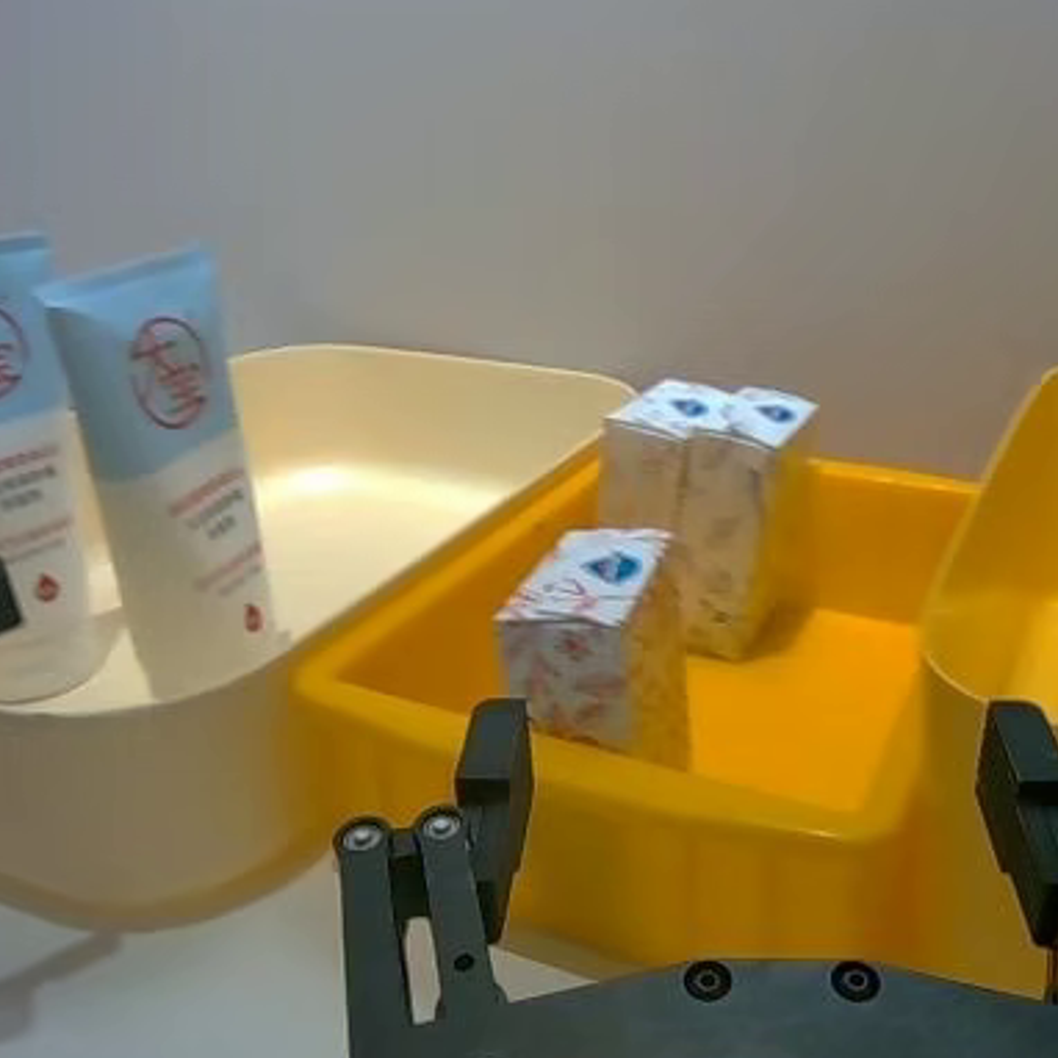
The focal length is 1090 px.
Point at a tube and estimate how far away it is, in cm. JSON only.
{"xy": [137, 330], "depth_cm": 35.1}
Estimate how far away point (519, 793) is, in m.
0.160
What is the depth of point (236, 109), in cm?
61.3
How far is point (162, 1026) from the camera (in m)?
0.292
